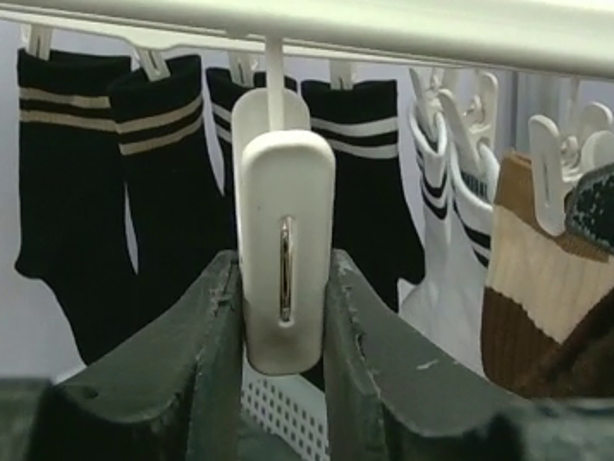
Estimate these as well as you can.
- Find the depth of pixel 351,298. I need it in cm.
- 11.3 centimetres.
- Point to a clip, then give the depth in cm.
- 286,198, 11.5 centimetres
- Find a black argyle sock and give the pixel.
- Can't see any black argyle sock.
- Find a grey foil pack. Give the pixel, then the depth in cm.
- No grey foil pack in this image.
